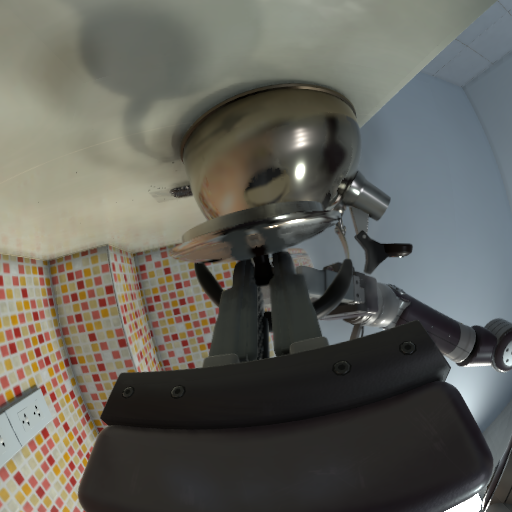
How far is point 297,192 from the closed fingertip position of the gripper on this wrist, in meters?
0.072

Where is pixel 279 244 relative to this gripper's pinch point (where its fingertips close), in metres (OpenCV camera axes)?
(0.004, -0.017, -0.037)

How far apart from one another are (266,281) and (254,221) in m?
0.049

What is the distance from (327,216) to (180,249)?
0.066m

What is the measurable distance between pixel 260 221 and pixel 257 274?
0.048 meters

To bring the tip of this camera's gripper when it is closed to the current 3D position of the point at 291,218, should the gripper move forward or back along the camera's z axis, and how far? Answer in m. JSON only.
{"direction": "back", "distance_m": 0.057}

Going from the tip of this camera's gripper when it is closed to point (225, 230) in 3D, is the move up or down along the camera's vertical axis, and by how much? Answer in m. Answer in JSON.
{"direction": "up", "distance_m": 0.021}

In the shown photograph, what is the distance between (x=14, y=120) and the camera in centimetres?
9.9

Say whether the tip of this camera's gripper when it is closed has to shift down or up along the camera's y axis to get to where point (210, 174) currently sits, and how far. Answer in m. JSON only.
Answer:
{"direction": "up", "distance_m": 0.076}

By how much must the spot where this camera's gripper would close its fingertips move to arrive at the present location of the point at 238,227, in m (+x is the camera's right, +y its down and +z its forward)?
(-0.013, -0.022, -0.059)

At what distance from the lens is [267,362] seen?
6.4 cm

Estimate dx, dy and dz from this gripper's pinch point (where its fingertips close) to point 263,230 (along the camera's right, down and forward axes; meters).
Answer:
(-0.004, -0.022, -0.056)

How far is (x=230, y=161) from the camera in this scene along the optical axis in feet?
0.582

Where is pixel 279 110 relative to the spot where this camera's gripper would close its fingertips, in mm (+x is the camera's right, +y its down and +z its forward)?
(10, -115, 8)

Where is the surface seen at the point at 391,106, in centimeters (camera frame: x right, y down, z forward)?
(66.9, -73.9, 98.8)

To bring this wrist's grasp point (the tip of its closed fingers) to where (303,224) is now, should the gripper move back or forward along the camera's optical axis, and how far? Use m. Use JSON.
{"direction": "back", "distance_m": 0.050}

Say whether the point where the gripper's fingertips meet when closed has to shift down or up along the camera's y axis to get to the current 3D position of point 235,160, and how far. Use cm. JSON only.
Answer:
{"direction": "up", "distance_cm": 8.1}

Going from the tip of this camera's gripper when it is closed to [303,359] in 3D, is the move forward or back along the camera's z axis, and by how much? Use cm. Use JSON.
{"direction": "back", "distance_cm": 9.2}

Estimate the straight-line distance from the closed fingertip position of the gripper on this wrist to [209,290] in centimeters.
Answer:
7.1

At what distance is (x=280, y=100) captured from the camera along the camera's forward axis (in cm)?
16.1
